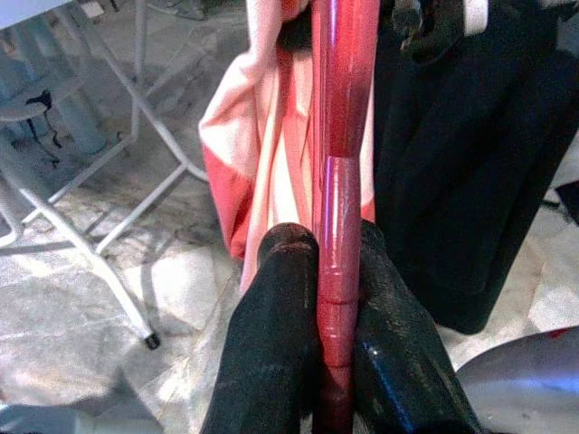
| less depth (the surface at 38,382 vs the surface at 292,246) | surface at 292,246 |
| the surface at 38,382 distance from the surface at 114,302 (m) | 0.209 |
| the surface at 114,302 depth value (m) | 0.874 |
